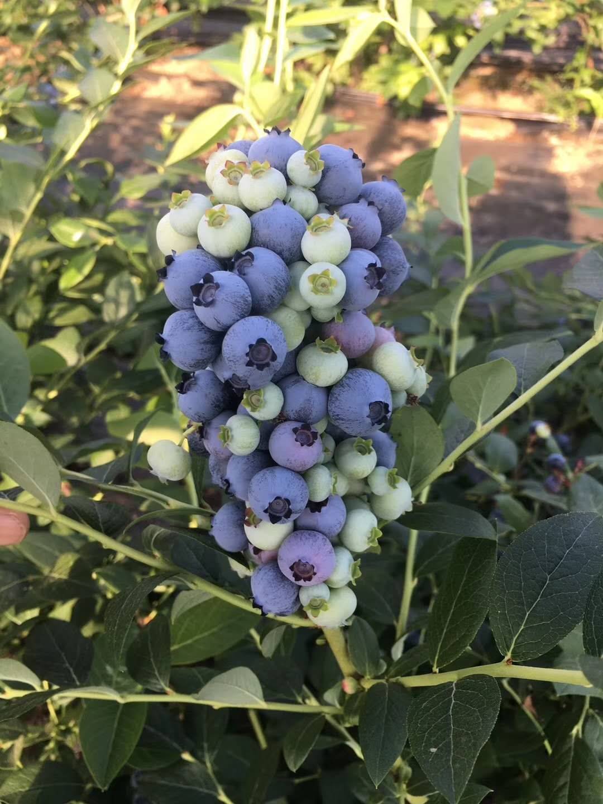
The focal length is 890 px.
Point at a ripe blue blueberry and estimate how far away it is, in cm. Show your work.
Location: (360, 402)
Endpoints: (347, 432), (374, 372)
Span in pixels = √((374 − 347)² + (432 − 372)²) = 66 px
Real span ≈ 1.5 cm
Depth = focal length × real span ÷ span in pixels = 890 × 1.5 ÷ 66 = 20.2 cm
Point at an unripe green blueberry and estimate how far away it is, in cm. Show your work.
Location: (224, 231)
Endpoints: (204, 248), (245, 213)
Span in pixels = √((245 − 204)² + (248 − 213)²) = 54 px
Real span ≈ 1.2 cm
Depth = focal length × real span ÷ span in pixels = 890 × 1.2 ÷ 54 = 19.8 cm
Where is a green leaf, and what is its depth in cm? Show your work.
Location: (462, 601)
Endpoints: (438, 669), (484, 539)
Span in pixels = √((484 − 438)² + (669 − 539)²) = 138 px
Real span ≈ 3.7 cm
Depth = focal length × real span ÷ span in pixels = 890 × 3.7 ÷ 138 = 23.9 cm
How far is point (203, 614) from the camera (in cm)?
28.9
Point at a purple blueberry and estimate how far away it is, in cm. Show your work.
Location: (254, 350)
Endpoints: (253, 387), (255, 315)
Span in pixels = √((255 − 253)² + (387 − 315)²) = 72 px
Real span ≈ 1.5 cm
Depth = focal length × real span ÷ span in pixels = 890 × 1.5 ÷ 72 = 18.5 cm
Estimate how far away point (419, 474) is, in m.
0.248
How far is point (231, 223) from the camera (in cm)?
19.8
